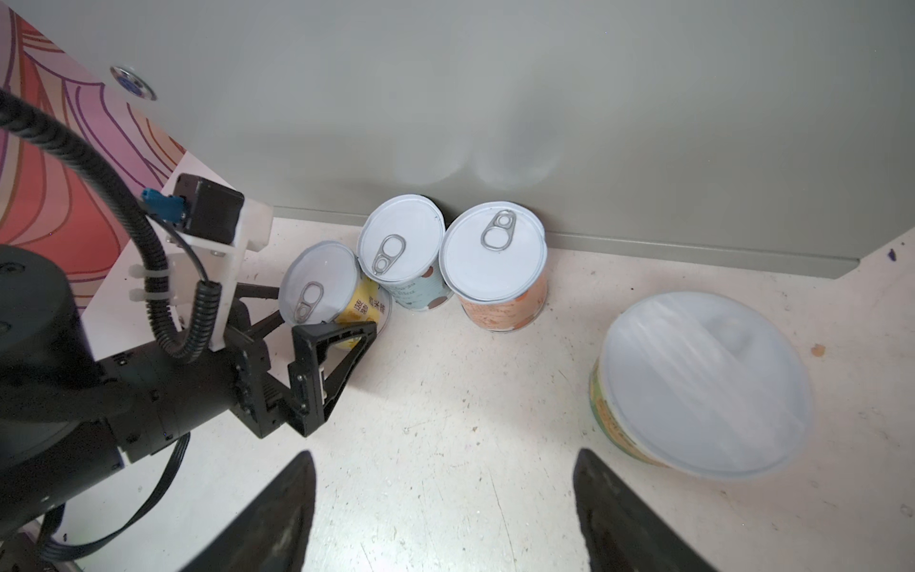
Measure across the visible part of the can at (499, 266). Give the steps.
Real size ≈ 7.1 cm
Edge pixels: (440, 266), (544, 266)
Apparent size = 544 - 440 = 104 px
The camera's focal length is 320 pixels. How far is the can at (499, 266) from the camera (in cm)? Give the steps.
Depth = focal length * real size / apparent size = 320 * 7.1 / 104 = 21.8 cm
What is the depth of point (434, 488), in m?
0.23
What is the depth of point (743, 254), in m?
0.21
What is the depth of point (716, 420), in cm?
13.1
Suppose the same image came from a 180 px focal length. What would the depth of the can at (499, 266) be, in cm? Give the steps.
Depth = focal length * real size / apparent size = 180 * 7.1 / 104 = 12.3 cm
